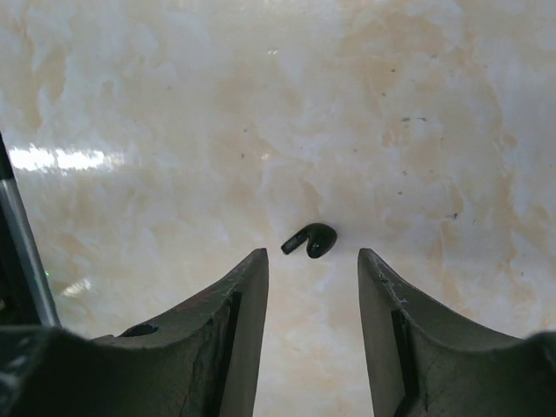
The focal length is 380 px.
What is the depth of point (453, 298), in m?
0.200
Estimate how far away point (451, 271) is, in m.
0.194
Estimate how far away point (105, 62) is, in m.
0.186
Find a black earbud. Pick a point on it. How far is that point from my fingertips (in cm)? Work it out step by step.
Where the fingertips would meet: at (312, 261), depth ≈ 14.9 cm
Black earbud: at (318, 232), depth ≈ 19.6 cm
Ahead = object depth - fingertip depth = 19.6 - 14.9 = 4.7 cm
Right of the fingertips ≈ 0.2 cm
Down from the fingertips ≈ -0.8 cm
Distance = sqrt(ahead^2 + right^2 + down^2) = sqrt(4.7^2 + 0.2^2 + (-0.8)^2) = 4.8 cm
